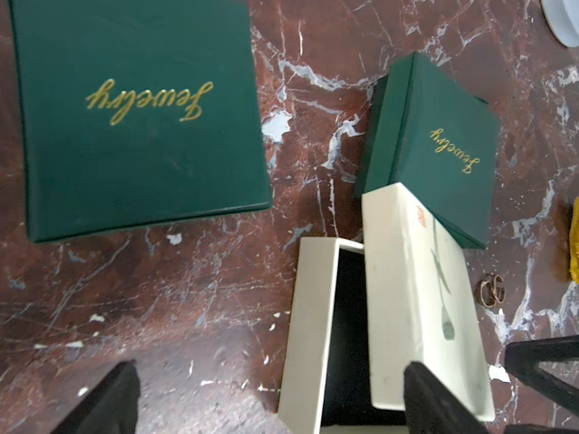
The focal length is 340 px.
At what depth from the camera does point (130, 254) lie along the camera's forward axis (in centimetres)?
14.6

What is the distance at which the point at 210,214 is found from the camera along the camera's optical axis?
5.09 inches

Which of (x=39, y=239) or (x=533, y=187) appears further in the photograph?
(x=533, y=187)

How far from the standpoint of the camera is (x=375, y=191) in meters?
0.172

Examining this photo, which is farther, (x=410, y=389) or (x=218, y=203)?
(x=218, y=203)

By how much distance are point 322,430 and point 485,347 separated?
0.550 feet

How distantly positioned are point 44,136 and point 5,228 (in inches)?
1.82

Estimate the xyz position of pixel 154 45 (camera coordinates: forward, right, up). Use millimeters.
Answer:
(119, -50, 59)

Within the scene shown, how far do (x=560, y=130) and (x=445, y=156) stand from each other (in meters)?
0.248

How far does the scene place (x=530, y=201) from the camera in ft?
1.037

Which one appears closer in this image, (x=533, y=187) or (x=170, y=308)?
(x=170, y=308)

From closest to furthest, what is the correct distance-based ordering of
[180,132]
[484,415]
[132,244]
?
[180,132] < [132,244] < [484,415]

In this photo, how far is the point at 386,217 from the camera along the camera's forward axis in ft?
0.539

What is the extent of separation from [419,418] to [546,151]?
0.345 meters

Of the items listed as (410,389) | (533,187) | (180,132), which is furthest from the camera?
(533,187)

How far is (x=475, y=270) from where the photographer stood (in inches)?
10.56

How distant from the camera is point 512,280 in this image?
0.962 feet

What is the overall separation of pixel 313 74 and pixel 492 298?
210mm

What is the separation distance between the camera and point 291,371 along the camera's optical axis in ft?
0.569

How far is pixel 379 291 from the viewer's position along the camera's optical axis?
0.157m

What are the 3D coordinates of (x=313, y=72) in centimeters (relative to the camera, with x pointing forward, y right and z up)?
(20.0, 1.4, 8.2)

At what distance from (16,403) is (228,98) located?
132mm

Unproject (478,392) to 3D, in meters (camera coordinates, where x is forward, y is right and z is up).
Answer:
(0.178, 0.092, -0.080)
